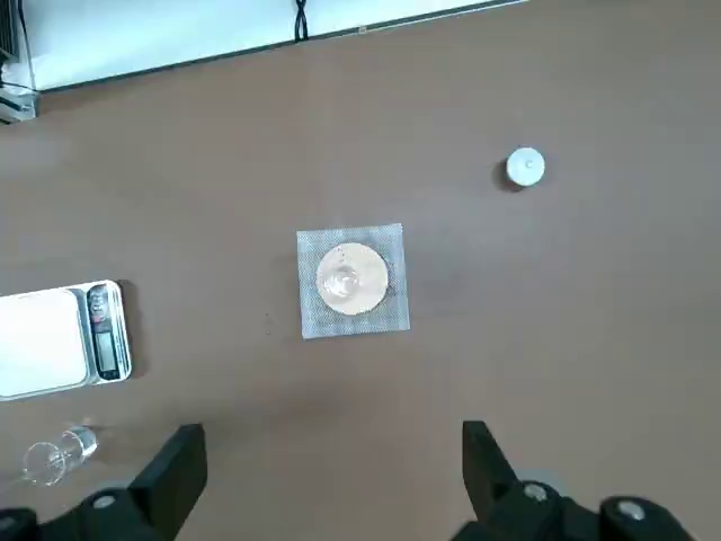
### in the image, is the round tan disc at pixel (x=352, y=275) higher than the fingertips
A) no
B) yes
B

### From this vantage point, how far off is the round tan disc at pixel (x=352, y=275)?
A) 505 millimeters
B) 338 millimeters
A

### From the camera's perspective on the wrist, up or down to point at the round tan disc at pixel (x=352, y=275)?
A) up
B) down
A

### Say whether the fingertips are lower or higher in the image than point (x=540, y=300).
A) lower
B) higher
A

